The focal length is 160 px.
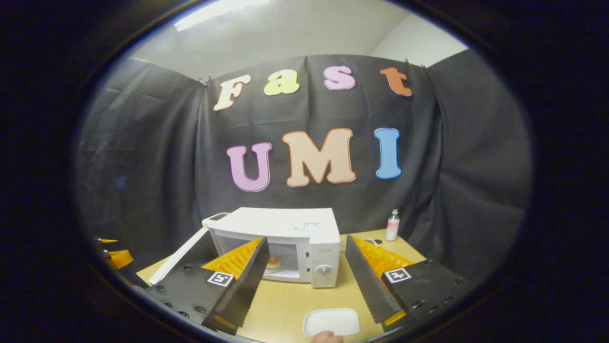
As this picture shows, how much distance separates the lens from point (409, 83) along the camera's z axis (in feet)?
2.24

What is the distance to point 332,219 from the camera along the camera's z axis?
508 mm

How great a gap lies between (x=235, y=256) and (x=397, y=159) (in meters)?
0.92

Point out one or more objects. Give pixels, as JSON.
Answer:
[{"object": "light wooden table", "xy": [286, 300]}, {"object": "white rectangular tray", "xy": [331, 321]}]

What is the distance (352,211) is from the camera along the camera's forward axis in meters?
0.82

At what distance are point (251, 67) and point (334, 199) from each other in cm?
122.5

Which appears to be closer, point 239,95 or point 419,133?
point 419,133

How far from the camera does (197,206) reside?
86.9cm

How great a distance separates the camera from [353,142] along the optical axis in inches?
31.22

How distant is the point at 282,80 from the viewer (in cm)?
80.7

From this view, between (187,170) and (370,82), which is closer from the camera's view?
(370,82)

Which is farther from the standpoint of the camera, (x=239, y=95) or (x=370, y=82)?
(x=239, y=95)

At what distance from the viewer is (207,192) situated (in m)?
0.86

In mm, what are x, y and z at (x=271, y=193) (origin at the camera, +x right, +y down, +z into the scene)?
(-192, 121, 845)

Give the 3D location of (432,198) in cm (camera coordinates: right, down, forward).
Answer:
(86.7, 18.6, 75.7)

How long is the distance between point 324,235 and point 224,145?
821 millimetres

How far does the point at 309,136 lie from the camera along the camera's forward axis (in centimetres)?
80.9

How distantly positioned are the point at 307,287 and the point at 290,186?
0.59m
